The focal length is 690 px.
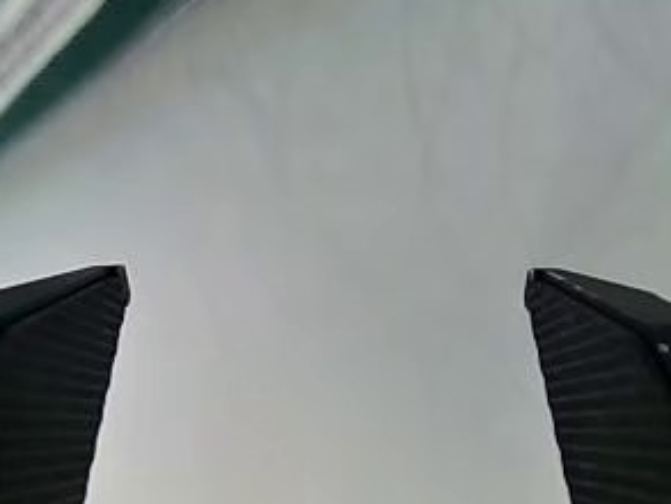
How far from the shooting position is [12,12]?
0.448 ft

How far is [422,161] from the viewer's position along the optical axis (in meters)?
0.14

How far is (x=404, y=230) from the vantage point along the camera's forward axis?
139 mm

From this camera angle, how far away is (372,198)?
0.462 feet

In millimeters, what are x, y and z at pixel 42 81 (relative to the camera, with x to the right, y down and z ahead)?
(-63, -36, 150)

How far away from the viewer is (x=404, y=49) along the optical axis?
137 mm

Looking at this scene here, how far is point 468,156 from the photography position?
0.14 metres

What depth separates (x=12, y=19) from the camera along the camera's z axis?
13.7cm

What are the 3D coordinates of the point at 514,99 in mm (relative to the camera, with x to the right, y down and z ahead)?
(34, -29, 132)

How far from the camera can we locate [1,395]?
0.07 metres

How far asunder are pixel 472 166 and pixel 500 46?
0.02 m

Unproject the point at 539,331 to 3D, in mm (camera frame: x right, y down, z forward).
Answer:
(29, 11, 98)

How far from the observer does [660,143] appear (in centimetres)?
12.7
